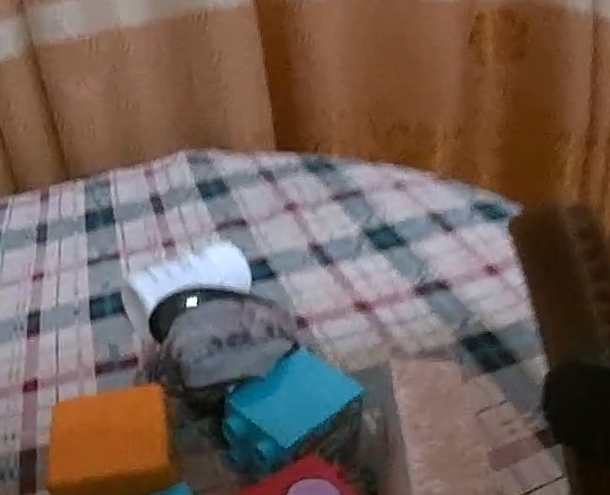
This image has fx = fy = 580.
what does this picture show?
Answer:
a blurry view of a table with a plaid cloth, holding some colourful blocks and a white ridged object next to something grey, with orange-brown curtains behind.
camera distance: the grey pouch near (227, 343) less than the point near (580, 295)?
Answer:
No.
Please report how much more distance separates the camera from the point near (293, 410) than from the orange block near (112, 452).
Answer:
27 mm.
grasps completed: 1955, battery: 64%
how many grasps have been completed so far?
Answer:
1955 grasps have been completed.
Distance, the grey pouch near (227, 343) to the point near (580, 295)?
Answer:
120 mm.
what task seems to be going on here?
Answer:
probably picking up or sorting objects
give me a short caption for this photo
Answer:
colourful blocks on a plaid tablecloth
